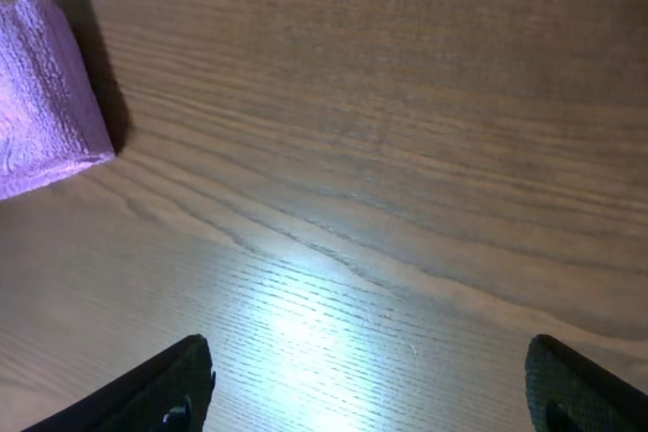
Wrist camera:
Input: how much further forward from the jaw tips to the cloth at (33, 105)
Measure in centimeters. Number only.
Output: 18.5
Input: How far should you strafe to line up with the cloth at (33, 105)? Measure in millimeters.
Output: 209 left
